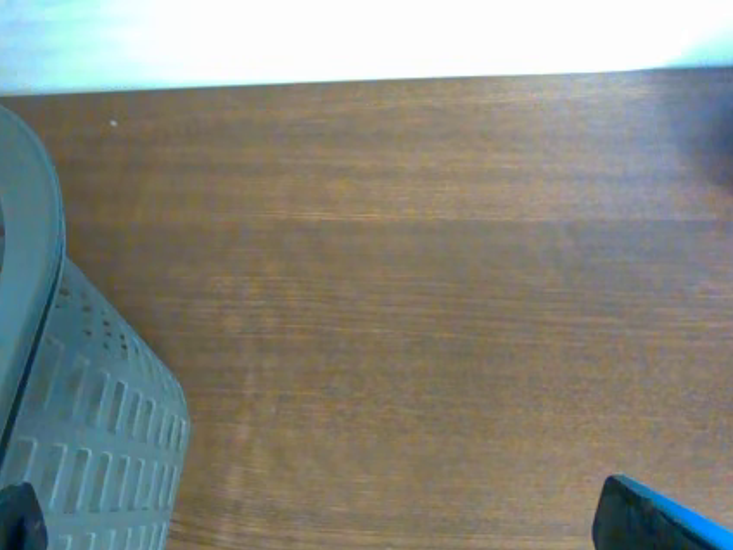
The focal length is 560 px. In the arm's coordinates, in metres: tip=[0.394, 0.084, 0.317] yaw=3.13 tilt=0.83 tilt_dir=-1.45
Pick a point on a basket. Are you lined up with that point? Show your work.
Basket: pixel (30, 260)
Where the gripper would land if lowered vertically: (386, 523)
Gap right in the picture ≈ -0.101 m
Gap up in the picture ≈ 0.076 m
Picture right, in the arm's axes = (cos(yaw), sin(yaw)) = (cos(3.13), sin(3.13)) = (-1.000, 0.012)
Picture up, in the arm's axes = (-sin(yaw), cos(yaw)) = (-0.012, -1.000)
Move = gap right × picture right + gap up × picture up = -0.101 × (-1.000, 0.012) + 0.076 × (-0.012, -1.000) = (0.100, -0.077) m
New position = tip + move = (0.394, 0.084) + (0.100, -0.077) = (0.494, 0.007) m
Length of the move = √(0.100² + (-0.077)²) = 0.126 m
Lined up (within 0.02 m)? 0.126 ≥ 0.02, so no
